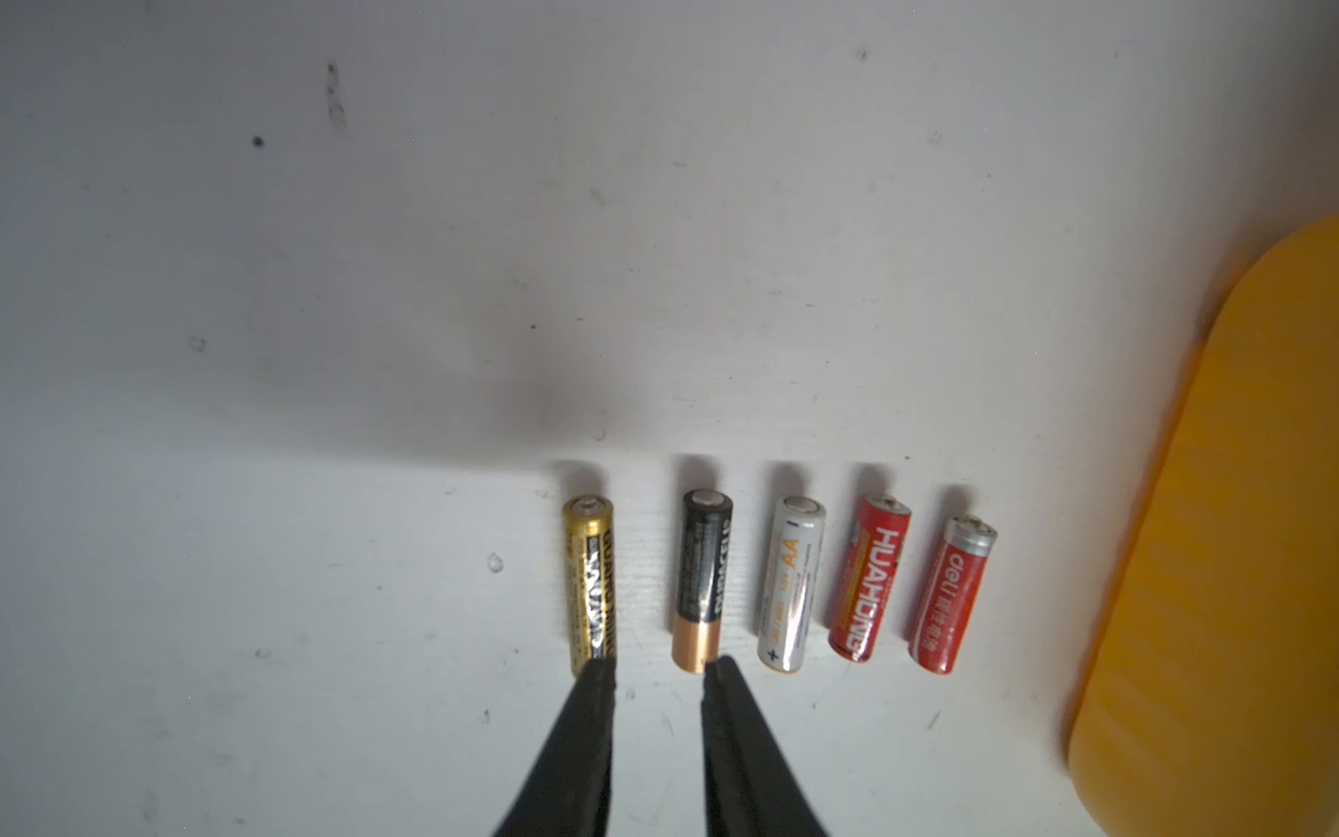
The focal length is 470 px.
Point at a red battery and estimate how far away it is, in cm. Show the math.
Position in the image: (881, 515)
Edge pixels: (850, 659), (887, 496)
Size in the image = √((887 − 850)² + (659 − 496)²) = 167 px
Actual size ≈ 4.9 cm
Distance from the camera = focal length × actual size ÷ size in the image = 470 × 4.9 ÷ 167 = 13.8 cm
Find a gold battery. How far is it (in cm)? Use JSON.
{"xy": [588, 513], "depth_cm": 12.0}
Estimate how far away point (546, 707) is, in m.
0.143
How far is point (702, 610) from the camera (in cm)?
12.9
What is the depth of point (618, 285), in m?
0.118
